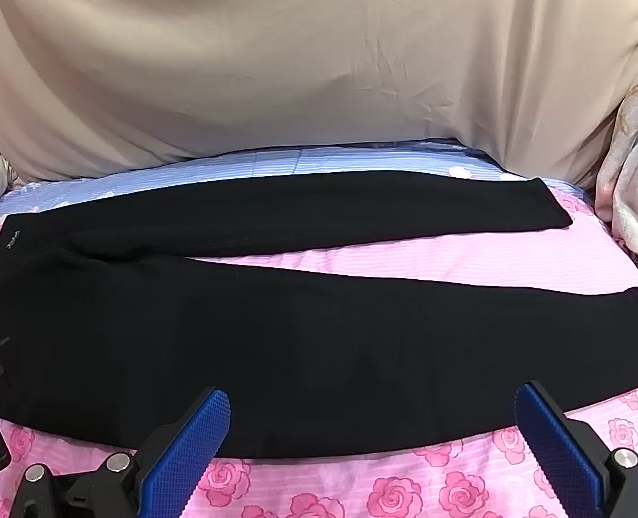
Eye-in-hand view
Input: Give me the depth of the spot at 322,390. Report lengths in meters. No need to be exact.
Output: About 0.24 m.
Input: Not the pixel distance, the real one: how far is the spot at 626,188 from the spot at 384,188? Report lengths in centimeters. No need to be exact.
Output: About 37 cm.
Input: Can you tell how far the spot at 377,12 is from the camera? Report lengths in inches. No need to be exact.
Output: About 14 in.
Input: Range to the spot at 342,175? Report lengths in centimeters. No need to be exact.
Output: About 47 cm.
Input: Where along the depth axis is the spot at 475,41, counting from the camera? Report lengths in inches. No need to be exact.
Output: About 15 in.
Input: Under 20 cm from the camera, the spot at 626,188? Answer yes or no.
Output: No.
